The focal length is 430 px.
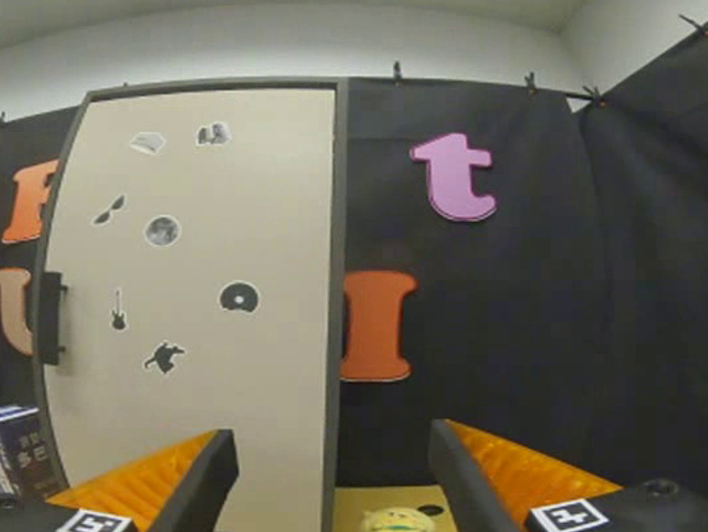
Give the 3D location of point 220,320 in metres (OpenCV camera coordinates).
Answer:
(-0.161, 0.074, 0.502)

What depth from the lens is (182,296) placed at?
0.50 meters

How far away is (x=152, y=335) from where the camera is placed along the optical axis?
491 millimetres

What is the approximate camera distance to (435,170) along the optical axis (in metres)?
1.12

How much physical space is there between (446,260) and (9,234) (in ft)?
4.61

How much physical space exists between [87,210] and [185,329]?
0.777 ft

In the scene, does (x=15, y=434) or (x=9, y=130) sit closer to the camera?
(x=15, y=434)

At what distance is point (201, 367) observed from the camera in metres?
0.49

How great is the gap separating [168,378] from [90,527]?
0.46 meters

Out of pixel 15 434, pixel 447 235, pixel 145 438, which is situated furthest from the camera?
pixel 447 235

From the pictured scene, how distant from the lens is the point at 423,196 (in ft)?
3.62

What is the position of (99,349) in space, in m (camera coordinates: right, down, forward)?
(-0.328, 0.120, 0.480)

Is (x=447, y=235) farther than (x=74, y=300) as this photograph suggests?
Yes

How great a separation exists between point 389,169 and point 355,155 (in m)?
0.10

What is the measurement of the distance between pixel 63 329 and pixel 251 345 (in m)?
0.26

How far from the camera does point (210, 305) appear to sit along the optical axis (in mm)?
504

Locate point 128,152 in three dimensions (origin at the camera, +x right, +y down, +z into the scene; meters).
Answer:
(-0.311, -0.186, 0.527)

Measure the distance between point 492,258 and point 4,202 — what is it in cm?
161.7

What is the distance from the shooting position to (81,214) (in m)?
0.50

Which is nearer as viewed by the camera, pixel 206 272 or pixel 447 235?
pixel 206 272

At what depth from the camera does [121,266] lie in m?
0.50

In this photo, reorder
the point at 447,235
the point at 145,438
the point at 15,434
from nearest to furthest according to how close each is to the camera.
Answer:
the point at 145,438
the point at 15,434
the point at 447,235

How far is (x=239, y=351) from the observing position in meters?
0.50
